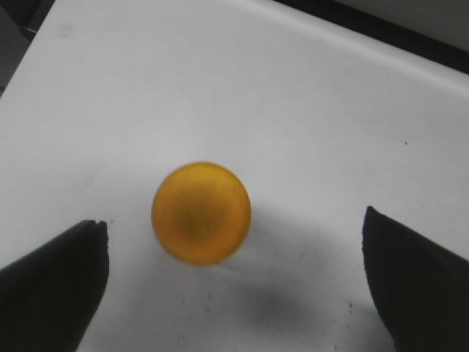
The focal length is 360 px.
Would a 50 millimeters slot accommodate the yellow button widthwise?
yes

Say the depth of the yellow button.
approximately 140 millimeters

